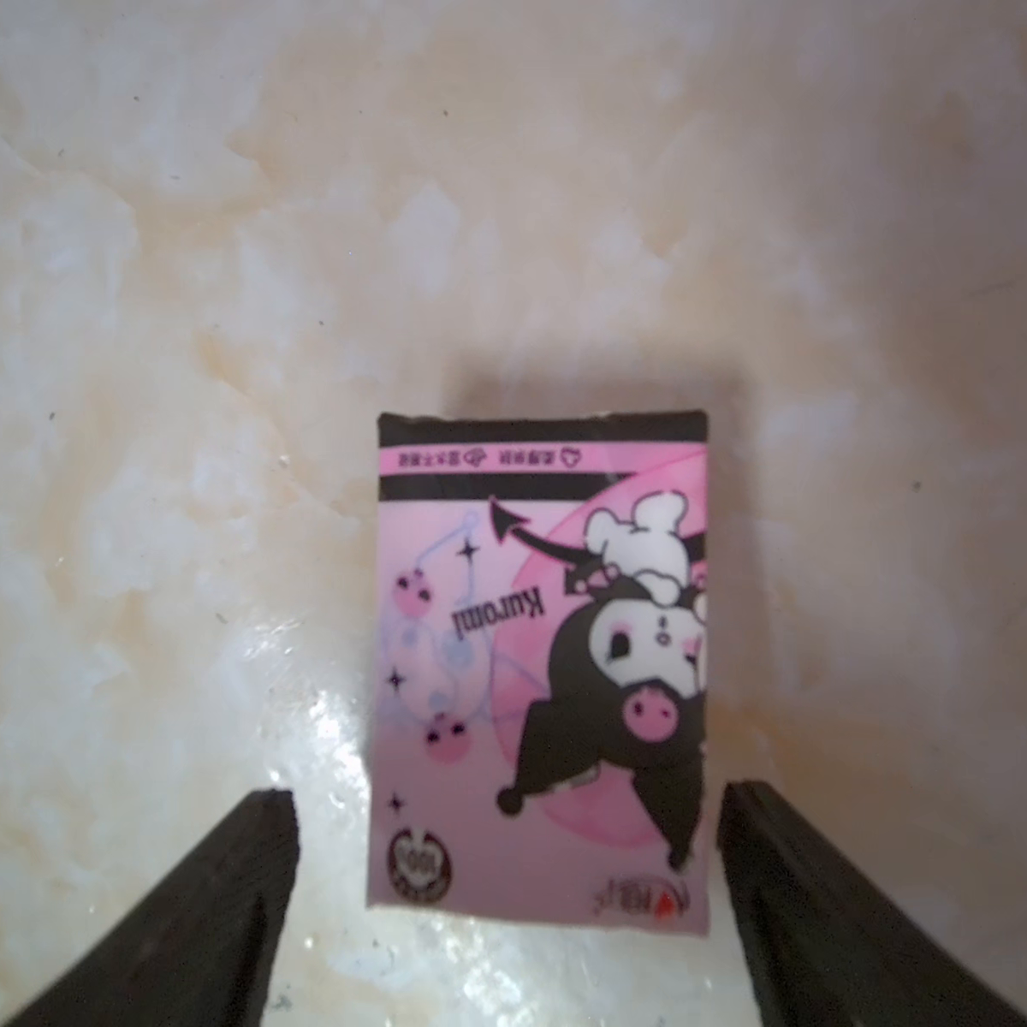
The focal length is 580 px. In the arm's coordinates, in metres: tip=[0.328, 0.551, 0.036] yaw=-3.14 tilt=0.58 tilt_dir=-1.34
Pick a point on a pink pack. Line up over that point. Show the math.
Pink pack: at (537, 736)
Where the gripper would land: (501, 835)
Gap right in the image ~ 0.007 m
Gap up in the image ~ 0.018 m
Image right, in the arm's axes = (cos(yaw), sin(yaw)) = (cos(-3.14), sin(-3.14)) = (-1.000, -0.002)
Image up, in the arm's axes = (-sin(yaw), cos(yaw)) = (0.002, -1.000)
Move = gap right * image right + gap up * image up = 0.007 * (-1.000, -0.002) + 0.018 * (0.002, -1.000) = (-0.007, -0.018) m
New position = tip + move = (0.328, 0.551) + (-0.007, -0.018) = (0.321, 0.533) m
Length of the move = sqrt((-0.007)**2 + (-0.018)**2) = 0.019 m
Lined up before moving (within 0.02 m)? 0.019 < 0.02, so yes
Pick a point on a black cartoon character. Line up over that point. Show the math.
Black cartoon character: at (624, 711)
Where the gripper would land: (501, 835)
Gap right in the image ~ 0.020 m
Gap up in the image ~ 0.022 m
Image right, in the arm's axes = (cos(yaw), sin(yaw)) = (cos(-3.14), sin(-3.14)) = (-1.000, -0.002)
Image up, in the arm's axes = (-sin(yaw), cos(yaw)) = (0.002, -1.000)
Move = gap right * image right + gap up * image up = 0.020 * (-1.000, -0.002) + 0.022 * (0.002, -1.000) = (-0.020, -0.022) m
New position = tip + move = (0.328, 0.551) + (-0.020, -0.022) = (0.308, 0.529) m
Length of the move = sqrt((-0.020)**2 + (-0.022)**2) = 0.030 m
Lined up before moving (within 0.02 m)? 0.030 >= 0.02, so no
